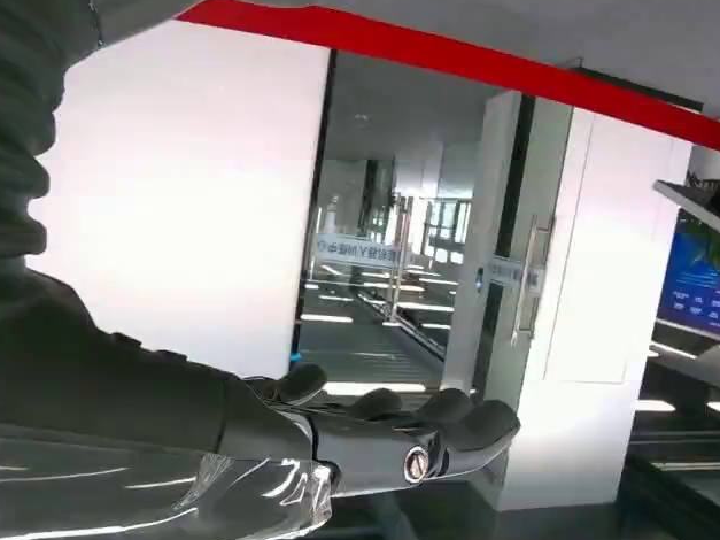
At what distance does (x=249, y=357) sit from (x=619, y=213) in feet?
8.10

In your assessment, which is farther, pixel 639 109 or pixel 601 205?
pixel 601 205

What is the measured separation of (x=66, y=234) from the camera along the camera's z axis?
262.5 cm

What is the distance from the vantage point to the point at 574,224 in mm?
2905

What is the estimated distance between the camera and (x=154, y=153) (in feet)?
8.78

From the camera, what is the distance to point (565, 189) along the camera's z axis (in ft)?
9.40

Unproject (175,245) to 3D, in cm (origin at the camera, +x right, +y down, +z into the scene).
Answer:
(-102.7, -13.7, 281.9)

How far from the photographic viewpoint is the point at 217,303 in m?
2.97

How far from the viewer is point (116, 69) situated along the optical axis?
2.52 metres

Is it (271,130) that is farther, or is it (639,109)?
(271,130)

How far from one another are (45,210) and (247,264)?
1.05m

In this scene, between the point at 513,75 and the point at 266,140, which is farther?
the point at 266,140

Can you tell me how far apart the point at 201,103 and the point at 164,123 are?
0.22m

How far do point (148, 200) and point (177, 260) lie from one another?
1.172 ft

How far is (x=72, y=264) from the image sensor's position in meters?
2.66

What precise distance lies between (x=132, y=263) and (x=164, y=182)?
479 millimetres

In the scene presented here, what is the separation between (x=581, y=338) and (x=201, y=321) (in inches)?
91.95

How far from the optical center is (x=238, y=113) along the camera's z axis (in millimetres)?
2769

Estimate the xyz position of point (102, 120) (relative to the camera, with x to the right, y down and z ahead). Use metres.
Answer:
(-1.294, -0.757, 2.560)

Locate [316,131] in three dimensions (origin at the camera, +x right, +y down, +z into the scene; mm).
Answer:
(-255, -821, 2970)

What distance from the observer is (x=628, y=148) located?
9.733 ft
